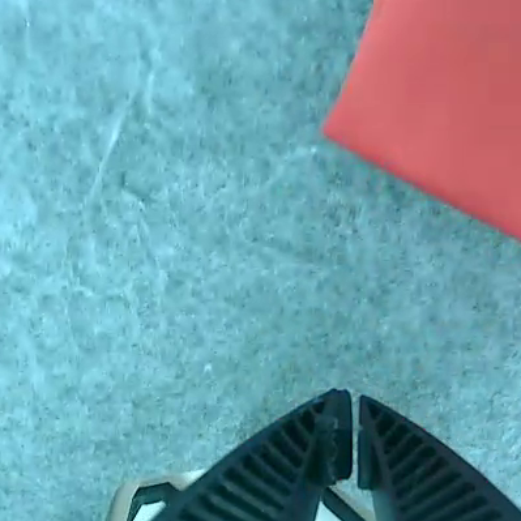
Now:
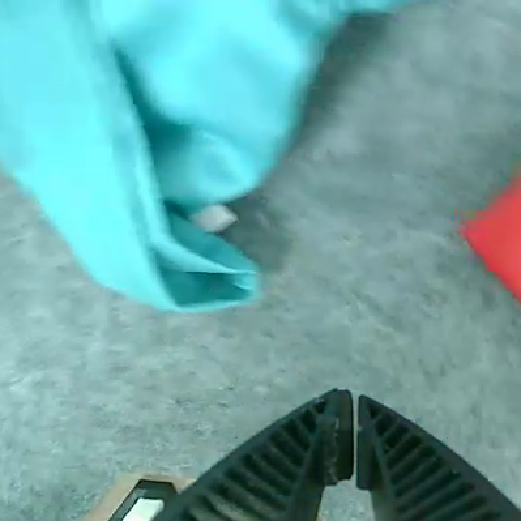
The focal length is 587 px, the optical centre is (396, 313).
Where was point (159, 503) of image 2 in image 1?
[159, 505]
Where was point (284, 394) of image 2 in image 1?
[232, 365]
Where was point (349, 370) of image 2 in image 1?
[287, 320]
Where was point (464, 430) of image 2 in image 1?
[431, 342]
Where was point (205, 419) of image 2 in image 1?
[170, 413]
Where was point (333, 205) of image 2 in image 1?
[194, 156]
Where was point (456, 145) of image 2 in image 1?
[291, 39]
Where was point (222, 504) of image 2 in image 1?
on the gripper
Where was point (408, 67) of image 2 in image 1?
out of view
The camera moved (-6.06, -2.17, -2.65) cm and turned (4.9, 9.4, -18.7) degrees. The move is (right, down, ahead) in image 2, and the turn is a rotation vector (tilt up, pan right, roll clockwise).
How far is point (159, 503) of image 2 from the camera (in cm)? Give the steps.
Match in image 1: (159, 505)
Lens distortion: small
Corrected for the turn = (159, 505) rotated by (-4.9, -9.4, 18.7) degrees = (-36, 468)
Shift in x = -36 - 159 = -195 px
Pixels from centre = -36 - 396 = -432 px
Depth = (focal length * move right - pixels from centre * move ahead) / shift = (587 * (-6.06) - (-432) * (-2.65)) / (-195) = (-3557.22 - 1144.8) / (-195) = -4702.02 / (-195) = 24.1 cm
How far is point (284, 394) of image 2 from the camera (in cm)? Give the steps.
Match in image 1: (232, 365)
Lens distortion: small
Corrected for the turn = (232, 365) rotated by (-4.9, -9.4, 18.7) degrees = (105, 344)
Shift in x = 105 - 284 = -179 px
Pixels from centre = 105 - 396 = -291 px
Depth = (focal length * move right - pixels from centre * move ahead) / shift = (587 * (-6.06) - (-291) * (-2.65)) / (-179) = (-3557.22 - 771.15) / (-179) = -4328.37 / (-179) = 24.2 cm
